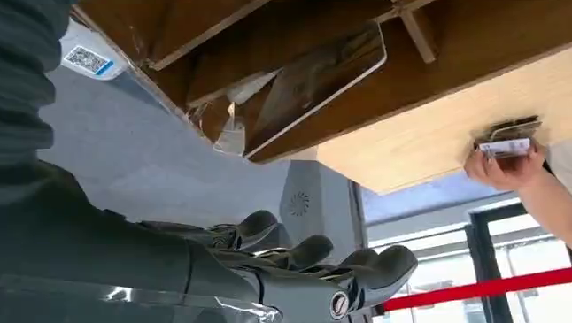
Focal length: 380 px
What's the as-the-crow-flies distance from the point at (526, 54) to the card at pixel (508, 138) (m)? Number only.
0.394
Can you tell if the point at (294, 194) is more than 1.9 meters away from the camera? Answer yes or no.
No.
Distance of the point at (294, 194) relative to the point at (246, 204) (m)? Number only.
1.568
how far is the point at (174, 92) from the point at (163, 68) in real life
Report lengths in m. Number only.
0.011
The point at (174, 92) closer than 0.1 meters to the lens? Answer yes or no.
No.
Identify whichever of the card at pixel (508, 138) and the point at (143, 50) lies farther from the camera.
card at pixel (508, 138)
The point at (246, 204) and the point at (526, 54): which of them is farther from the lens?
point at (246, 204)
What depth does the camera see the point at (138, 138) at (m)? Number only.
1.943
